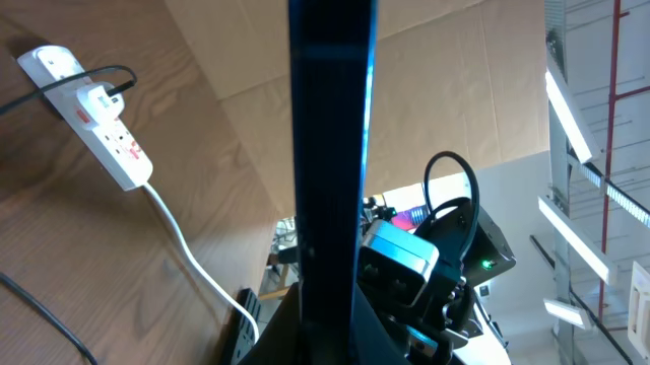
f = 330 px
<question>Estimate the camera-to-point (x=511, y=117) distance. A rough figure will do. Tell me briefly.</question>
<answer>Looks like 82 cm.</answer>
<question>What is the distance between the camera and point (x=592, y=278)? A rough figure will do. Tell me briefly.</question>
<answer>Roughly 402 cm.</answer>
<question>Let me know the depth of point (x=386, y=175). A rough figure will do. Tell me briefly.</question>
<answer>The depth is 95 cm.</answer>
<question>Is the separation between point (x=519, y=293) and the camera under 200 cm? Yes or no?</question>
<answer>No.</answer>
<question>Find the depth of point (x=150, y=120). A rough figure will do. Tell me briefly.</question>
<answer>It's about 60 cm away.</answer>
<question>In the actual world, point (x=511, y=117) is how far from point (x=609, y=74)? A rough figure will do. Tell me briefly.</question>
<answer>292 cm or so.</answer>
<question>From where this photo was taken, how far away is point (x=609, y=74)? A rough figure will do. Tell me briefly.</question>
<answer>I'd say 282 cm.</answer>
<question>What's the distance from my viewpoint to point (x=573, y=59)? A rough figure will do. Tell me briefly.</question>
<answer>The camera is 279 cm from point (x=573, y=59).</answer>
